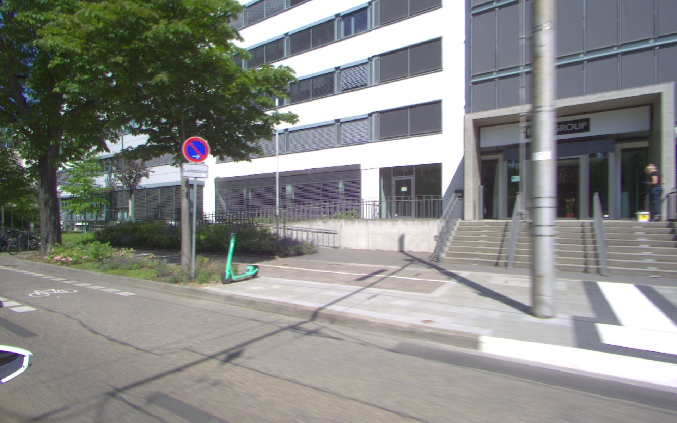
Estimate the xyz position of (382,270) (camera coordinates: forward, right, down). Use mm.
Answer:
(9628, 1221, 1412)

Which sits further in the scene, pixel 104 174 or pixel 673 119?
pixel 104 174

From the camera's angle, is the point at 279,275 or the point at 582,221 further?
the point at 582,221

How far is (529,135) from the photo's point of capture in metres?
14.1

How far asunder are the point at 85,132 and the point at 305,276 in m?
11.2

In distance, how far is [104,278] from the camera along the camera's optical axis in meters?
9.63

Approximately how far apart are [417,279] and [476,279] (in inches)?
54.6

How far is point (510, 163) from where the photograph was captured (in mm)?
5366

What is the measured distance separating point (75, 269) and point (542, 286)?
1287cm

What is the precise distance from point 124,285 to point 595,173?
15845mm

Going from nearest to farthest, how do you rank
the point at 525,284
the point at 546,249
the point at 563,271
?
the point at 525,284
the point at 563,271
the point at 546,249

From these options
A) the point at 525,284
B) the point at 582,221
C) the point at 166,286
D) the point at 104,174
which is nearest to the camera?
the point at 525,284

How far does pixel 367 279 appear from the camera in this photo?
8420 millimetres

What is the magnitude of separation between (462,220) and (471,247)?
395 cm

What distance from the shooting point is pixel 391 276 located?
8733 mm

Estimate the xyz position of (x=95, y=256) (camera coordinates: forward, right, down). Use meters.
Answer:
(11.69, -8.21, 1.24)

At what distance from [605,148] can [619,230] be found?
5957mm

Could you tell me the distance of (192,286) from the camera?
7.83m

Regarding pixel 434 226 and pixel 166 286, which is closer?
pixel 166 286

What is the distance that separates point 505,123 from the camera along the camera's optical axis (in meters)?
5.40

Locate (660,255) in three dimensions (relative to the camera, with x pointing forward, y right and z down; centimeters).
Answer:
(887, 824, 92)

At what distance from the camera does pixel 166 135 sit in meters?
9.54

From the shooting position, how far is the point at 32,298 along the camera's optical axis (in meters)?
6.75
